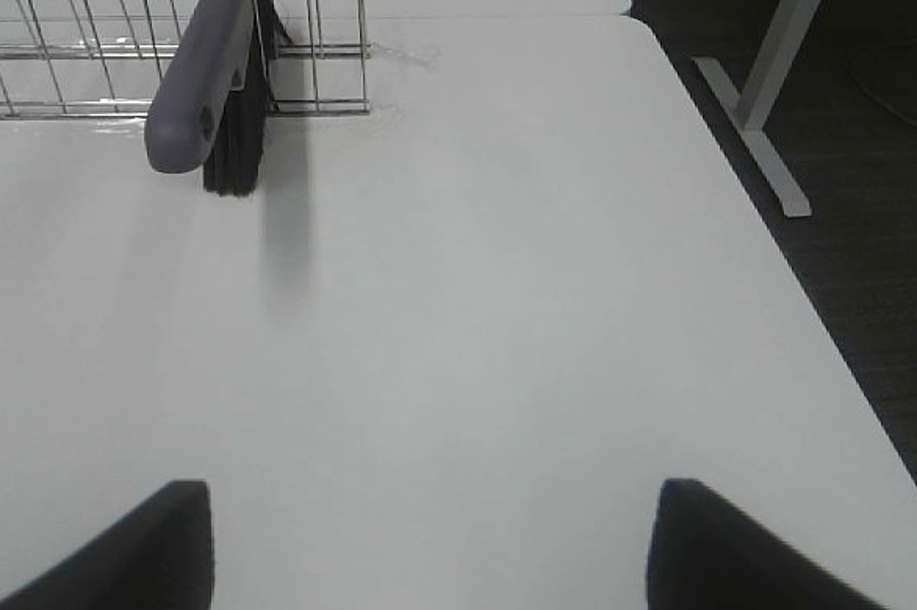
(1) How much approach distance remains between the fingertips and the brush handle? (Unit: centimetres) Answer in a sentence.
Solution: Looking down the gripper's axis, the fingertips are behind the brush handle by 31.3 cm.
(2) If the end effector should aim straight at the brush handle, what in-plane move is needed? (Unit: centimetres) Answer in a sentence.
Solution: Relative to where the gripper currently aims, the brush handle lies 10.5 cm to the left and 5.6 cm up.
